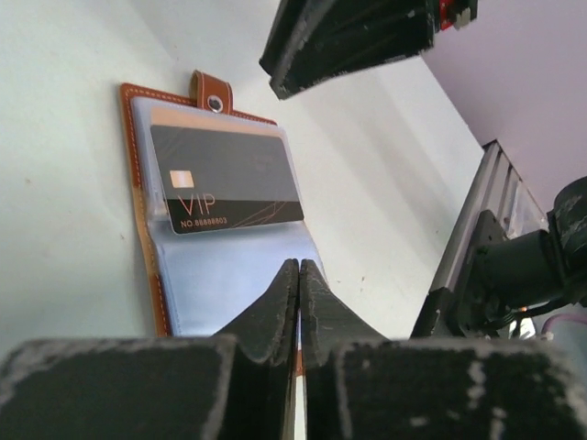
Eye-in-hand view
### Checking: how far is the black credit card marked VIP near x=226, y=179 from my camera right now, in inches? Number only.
8.0

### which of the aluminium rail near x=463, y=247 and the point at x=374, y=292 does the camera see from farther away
aluminium rail near x=463, y=247

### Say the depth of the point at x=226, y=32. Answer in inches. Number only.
10.9

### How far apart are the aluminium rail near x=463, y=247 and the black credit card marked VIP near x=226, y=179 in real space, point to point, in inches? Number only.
10.6

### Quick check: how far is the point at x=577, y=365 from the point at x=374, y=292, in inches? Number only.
13.8

